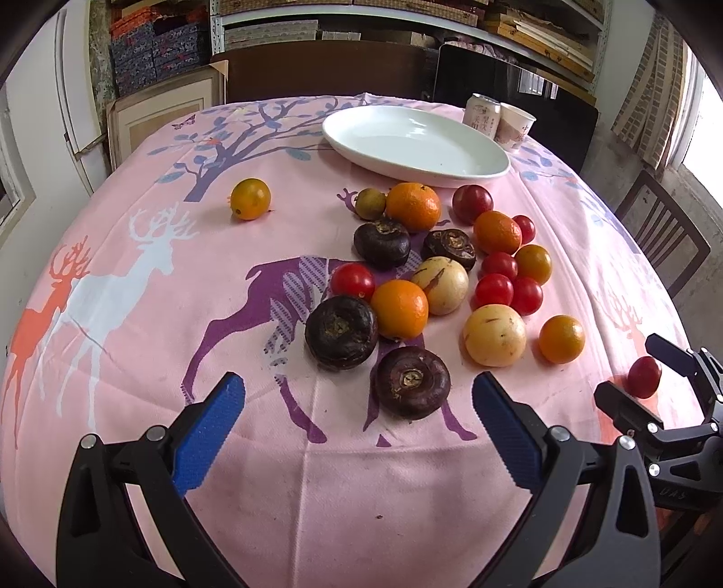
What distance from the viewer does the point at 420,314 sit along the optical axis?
6.22 inches

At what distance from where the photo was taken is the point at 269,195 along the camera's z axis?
0.750 ft

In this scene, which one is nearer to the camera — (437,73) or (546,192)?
(546,192)

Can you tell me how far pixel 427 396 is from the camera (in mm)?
133

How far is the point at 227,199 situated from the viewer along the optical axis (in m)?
0.251

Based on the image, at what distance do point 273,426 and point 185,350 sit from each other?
7.9 centimetres

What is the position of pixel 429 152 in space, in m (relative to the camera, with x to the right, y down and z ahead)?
(0.098, -0.201, 0.339)

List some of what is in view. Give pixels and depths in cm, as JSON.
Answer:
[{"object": "empty white plate", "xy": [416, 144], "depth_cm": 35.2}]

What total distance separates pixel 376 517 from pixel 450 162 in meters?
0.379

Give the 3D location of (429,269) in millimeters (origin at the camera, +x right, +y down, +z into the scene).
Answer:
(46, -18, 175)

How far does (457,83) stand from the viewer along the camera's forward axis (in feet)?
6.114

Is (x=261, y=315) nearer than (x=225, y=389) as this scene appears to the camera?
No

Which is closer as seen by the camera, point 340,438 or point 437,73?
point 340,438

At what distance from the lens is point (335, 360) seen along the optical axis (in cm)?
14.5

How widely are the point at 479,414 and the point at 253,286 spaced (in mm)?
165

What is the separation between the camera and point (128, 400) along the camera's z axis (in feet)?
0.416

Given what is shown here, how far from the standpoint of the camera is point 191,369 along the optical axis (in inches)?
5.84

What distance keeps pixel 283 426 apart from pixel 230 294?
10.1cm
